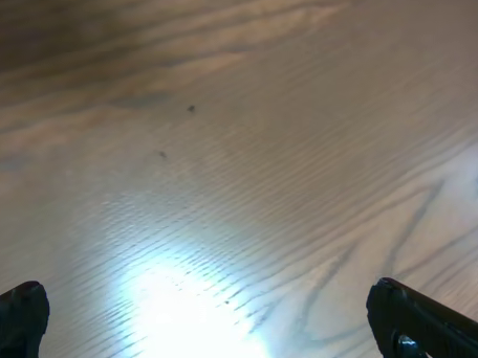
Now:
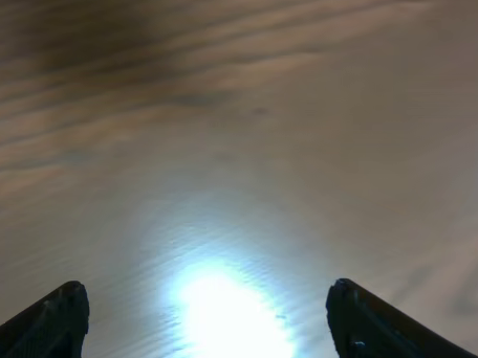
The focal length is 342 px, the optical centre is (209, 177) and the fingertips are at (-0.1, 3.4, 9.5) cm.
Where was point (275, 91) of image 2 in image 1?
[204, 89]
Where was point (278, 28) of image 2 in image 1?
[204, 31]
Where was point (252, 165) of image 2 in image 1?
[185, 161]
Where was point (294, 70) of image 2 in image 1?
[221, 70]
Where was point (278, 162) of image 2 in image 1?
[210, 156]
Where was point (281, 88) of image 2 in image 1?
[209, 87]
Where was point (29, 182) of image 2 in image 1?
out of view
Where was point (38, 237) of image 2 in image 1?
out of view
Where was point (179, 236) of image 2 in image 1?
[119, 234]
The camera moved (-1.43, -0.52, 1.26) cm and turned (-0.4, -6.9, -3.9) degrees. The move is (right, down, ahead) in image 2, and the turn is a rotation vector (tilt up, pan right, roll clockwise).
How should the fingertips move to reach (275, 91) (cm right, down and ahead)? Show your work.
In image 1: (204, 89)
Lens distortion: small
Without the rotation = (204, 89) rotated by (0.4, 6.9, 3.9) degrees = (251, 87)
Disparity in x = 251 - 275 = -24 px
Pixels from centre = 251 - 209 = 42 px
Depth = (focal length · move right - pixels from centre · move ahead) / disparity = (342 · (-1.43) - 42 · 1.26) / (-24) = (-489.06 - 52.92) / (-24) = -541.98 / (-24) = 22.6 cm
Right of the camera = (x - centre x) · depth / focal length = (275 - 209) · 22.6 / 342 = 4.4 cm
Down from the camera = (y - centre y) · depth / focal length = (91 - 177) · 22.6 / 342 = -5.7 cm
From the fingertips = (right, down, depth) - fingertips = (4.4, -5.7, 22.6) - (-0.1, 3.4, 9.5) = (4.5, -9.1, 13.1) cm
Between the fingers? no
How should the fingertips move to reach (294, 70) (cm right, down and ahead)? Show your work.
In image 1: (221, 70)
Lens distortion: small
Without the rotation = (221, 70) rotated by (0.4, 6.9, 3.9) degrees = (270, 68)
Disparity in x = 270 - 294 = -24 px
Pixels from centre = 270 - 209 = 61 px
Depth = (focal length · move right - pixels from centre · move ahead) / disparity = (342 · (-1.43) - 61 · 1.26) / (-24) = (-489.06 - 76.86) / (-24) = -565.92 / (-24) = 23.6 cm
Right of the camera = (x - centre x) · depth / focal length = (294 - 209) · 23.6 / 342 = 5.9 cm
Down from the camera = (y - centre y) · depth / focal length = (70 - 177) · 23.6 / 342 = -7.4 cm
From the fingertips = (right, down, depth) - fingertips = (5.9, -7.4, 23.6) - (-0.1, 3.4, 9.5) = (6.0, -10.8, 14.1) cm
Between the fingers? no
